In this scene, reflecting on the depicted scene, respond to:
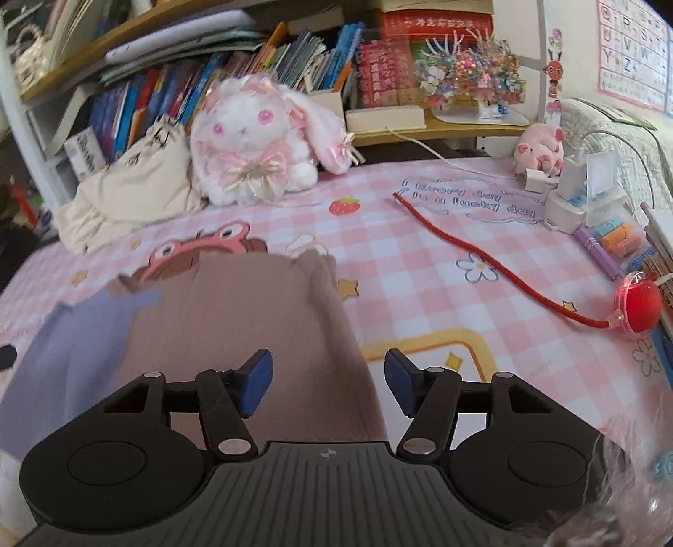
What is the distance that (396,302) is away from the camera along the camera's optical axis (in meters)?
0.255

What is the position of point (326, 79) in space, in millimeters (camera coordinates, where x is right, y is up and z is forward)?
(0, 328, 437)

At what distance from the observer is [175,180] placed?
425 mm

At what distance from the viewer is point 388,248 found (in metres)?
0.306

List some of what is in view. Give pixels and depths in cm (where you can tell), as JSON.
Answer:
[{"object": "small pink plush", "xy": [542, 150], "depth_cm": 33.8}, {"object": "brown-pink garment", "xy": [252, 319]}, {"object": "red ball", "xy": [639, 306]}, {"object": "red cord", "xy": [483, 254]}]

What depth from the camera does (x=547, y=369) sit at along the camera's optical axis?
0.183 meters

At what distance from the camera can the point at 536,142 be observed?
1.134 feet

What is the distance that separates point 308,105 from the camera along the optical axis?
357 millimetres

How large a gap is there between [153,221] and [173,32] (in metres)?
0.291

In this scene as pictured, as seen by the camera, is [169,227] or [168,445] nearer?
[168,445]

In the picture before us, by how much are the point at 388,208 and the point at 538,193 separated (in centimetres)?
21.8

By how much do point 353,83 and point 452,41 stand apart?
0.615 feet

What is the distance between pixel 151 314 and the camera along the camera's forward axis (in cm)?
26.4

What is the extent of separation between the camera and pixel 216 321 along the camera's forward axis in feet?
0.739

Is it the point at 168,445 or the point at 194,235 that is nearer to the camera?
the point at 168,445

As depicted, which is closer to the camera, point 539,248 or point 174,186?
point 539,248

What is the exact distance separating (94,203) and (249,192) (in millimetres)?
306

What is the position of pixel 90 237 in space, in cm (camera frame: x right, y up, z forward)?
(-41.1, 7.6, 43.2)
